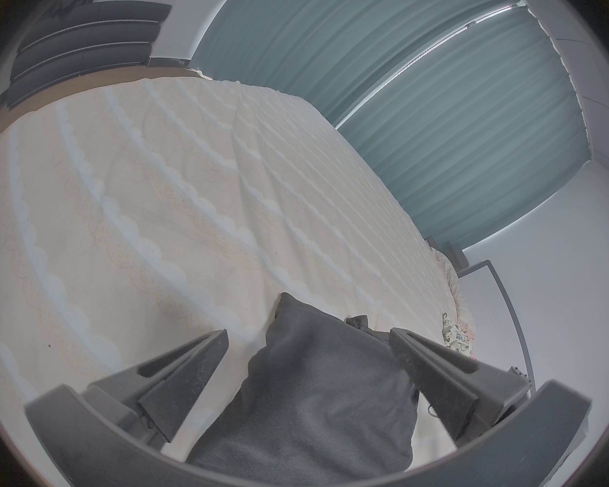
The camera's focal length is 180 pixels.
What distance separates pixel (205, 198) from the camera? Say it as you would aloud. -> Seventeen centimetres.
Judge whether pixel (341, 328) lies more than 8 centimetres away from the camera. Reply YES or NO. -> YES.
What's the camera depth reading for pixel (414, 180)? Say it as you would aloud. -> One hundred thirty-one centimetres.
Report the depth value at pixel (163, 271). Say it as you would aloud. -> Eleven centimetres.
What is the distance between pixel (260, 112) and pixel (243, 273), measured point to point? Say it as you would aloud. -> Forty-three centimetres.
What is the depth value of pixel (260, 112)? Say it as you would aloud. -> Thirty-nine centimetres.
